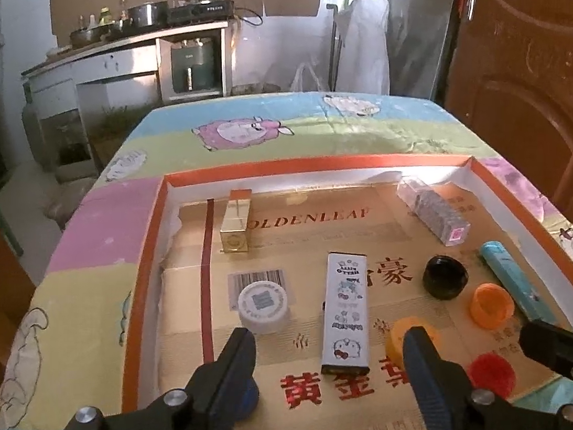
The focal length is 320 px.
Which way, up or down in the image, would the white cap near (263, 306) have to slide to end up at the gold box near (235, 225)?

Up

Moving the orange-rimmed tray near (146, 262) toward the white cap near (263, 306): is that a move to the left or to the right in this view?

Right

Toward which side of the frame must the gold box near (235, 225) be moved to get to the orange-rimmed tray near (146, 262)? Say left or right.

Left

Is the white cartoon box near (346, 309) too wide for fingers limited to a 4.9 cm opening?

No

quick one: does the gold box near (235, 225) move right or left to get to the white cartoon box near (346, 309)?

Right

